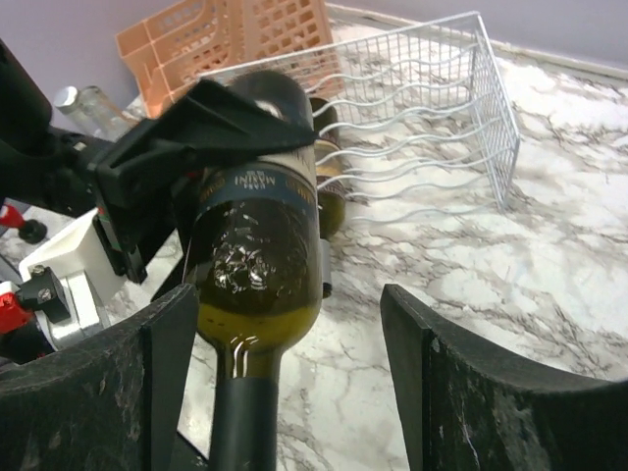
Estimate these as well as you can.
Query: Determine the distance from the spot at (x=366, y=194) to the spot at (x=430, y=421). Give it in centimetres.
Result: 52.2 cm
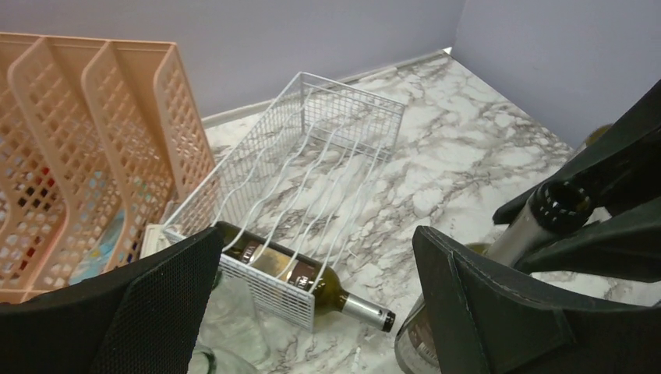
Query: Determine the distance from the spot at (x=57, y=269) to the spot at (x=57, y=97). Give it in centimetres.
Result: 23.1 cm
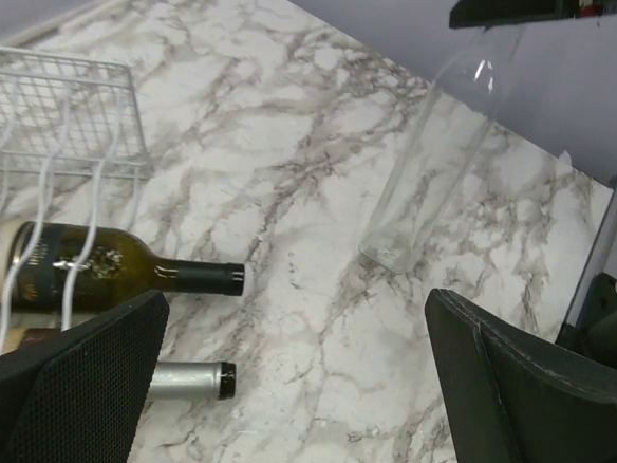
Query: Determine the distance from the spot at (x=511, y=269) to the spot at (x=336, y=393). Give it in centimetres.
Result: 25.3 cm
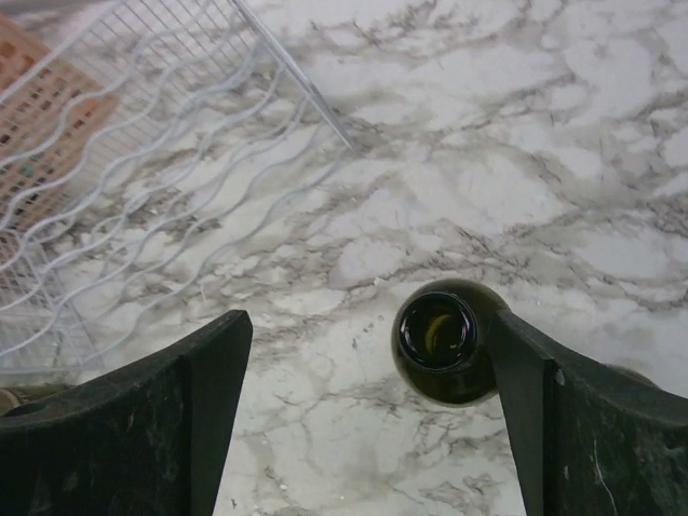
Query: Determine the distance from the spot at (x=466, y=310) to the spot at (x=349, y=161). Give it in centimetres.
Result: 31.0 cm
